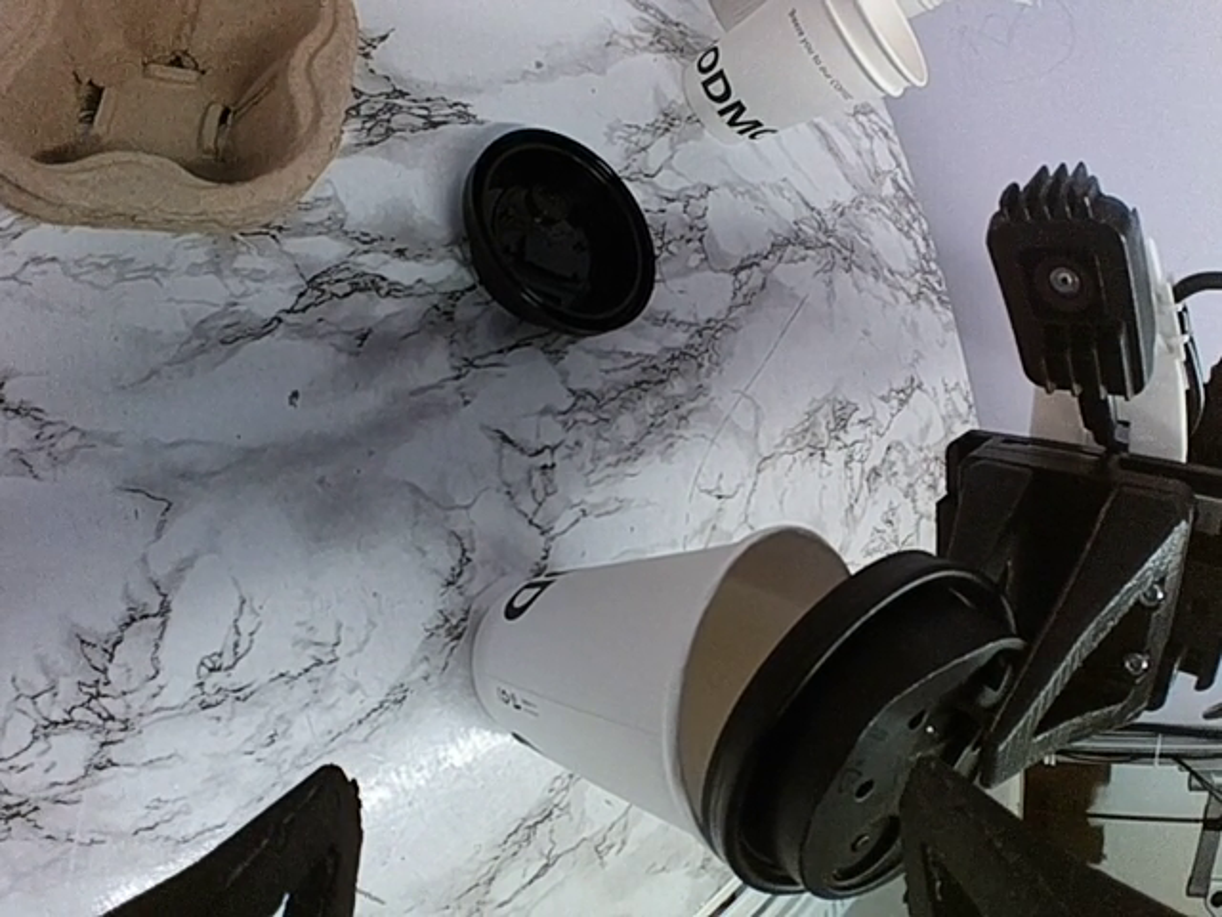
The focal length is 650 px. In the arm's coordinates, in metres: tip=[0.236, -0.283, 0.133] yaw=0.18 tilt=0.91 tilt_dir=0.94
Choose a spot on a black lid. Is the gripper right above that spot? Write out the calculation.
Black lid: pixel (558, 230)
Spot straight below the gripper: (357, 687)
Gap right in the picture ≈ 0.076 m
Gap up in the picture ≈ 0.179 m
Picture right, in the arm's axes = (cos(yaw), sin(yaw)) = (cos(0.18), sin(0.18)) = (0.984, 0.179)
Picture up, in the arm's axes = (-sin(yaw), cos(yaw)) = (-0.179, 0.984)
Move = gap right · picture right + gap up · picture up = 0.076 · (0.984, 0.179) + 0.179 · (-0.179, 0.984) = (0.043, 0.190) m
Goal = tip + move = (0.236, -0.283) + (0.043, 0.190) = (0.279, -0.093) m
Length of the move = √(0.043² + 0.190²) = 0.195 m
Lined up (within 0.02 m)? 0.195 ≥ 0.02, so no
